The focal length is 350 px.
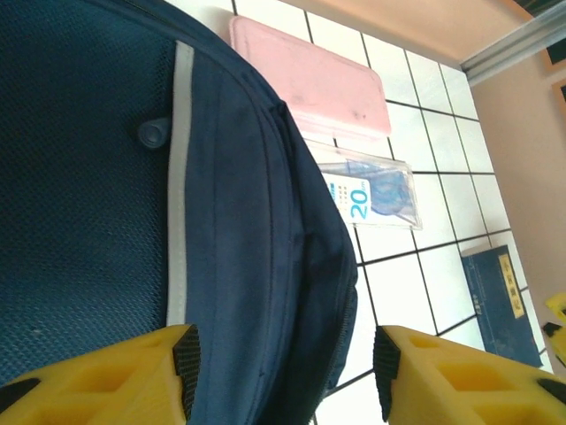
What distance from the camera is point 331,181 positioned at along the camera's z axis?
0.356 m

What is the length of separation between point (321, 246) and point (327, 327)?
0.168 ft

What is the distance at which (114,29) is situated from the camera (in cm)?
17.7

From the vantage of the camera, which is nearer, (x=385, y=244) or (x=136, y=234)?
(x=136, y=234)

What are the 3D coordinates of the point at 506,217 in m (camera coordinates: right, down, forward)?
(0.390, 0.005, 0.601)

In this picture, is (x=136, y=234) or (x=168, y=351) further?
(x=136, y=234)

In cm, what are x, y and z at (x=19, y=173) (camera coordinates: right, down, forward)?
(-10.5, -1.6, 13.9)

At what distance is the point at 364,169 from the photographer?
398 mm

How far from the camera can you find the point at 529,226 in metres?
0.624

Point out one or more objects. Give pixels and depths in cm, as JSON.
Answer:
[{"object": "backpack", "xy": [234, 212], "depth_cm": 19.7}, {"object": "fabric", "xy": [133, 195], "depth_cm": 16.6}, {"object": "navy book", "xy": [500, 301], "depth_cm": 49.3}]

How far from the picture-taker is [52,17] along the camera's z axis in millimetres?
160

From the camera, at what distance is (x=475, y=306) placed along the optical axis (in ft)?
1.538

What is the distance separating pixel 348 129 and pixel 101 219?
275mm

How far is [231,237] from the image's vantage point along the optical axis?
0.194 meters

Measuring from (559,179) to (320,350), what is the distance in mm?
611

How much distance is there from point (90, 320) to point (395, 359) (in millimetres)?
125

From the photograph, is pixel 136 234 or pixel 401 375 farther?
pixel 136 234

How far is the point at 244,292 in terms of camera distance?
193mm
